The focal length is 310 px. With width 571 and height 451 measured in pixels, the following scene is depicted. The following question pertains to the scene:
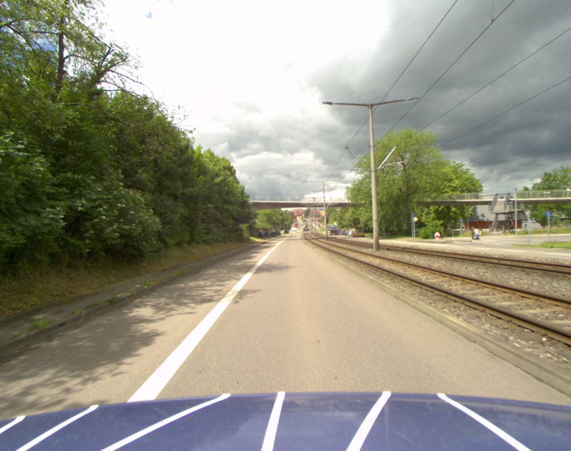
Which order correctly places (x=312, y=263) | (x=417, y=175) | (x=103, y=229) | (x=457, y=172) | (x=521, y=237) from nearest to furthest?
(x=103, y=229) < (x=312, y=263) < (x=521, y=237) < (x=417, y=175) < (x=457, y=172)

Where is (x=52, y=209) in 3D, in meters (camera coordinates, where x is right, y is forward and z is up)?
(-5.88, 7.83, 0.40)

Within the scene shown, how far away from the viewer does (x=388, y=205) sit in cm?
5186

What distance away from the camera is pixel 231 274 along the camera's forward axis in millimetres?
13140

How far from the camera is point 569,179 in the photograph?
6321 centimetres

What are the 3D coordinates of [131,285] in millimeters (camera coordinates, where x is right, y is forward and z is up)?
(-4980, 9953, -1955)

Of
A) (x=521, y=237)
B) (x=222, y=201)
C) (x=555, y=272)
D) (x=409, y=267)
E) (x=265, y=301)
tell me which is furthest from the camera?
(x=521, y=237)

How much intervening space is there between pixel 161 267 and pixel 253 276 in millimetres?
4614

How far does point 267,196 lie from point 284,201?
366cm

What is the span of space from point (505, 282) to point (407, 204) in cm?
4393

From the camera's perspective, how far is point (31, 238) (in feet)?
21.4

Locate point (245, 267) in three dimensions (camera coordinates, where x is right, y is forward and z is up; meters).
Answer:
(-2.04, 15.85, -2.14)

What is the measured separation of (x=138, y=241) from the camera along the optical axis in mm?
11793

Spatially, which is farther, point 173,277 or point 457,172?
point 457,172

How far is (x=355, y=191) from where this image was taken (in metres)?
51.0

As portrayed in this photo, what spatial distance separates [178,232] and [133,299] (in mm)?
11022

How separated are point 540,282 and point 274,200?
55.1 m

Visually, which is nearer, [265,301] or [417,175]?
[265,301]

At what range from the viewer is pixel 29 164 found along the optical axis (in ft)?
24.9

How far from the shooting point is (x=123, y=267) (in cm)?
1173

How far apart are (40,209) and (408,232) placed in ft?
169

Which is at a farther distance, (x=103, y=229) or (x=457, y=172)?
(x=457, y=172)

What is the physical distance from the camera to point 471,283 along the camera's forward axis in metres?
8.54
